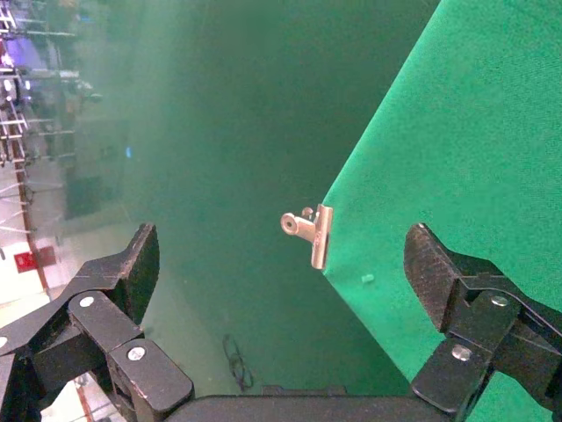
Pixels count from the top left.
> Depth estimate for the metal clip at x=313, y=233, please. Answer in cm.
44.5
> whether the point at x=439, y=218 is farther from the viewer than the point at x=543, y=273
yes
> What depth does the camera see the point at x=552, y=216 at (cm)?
26.7
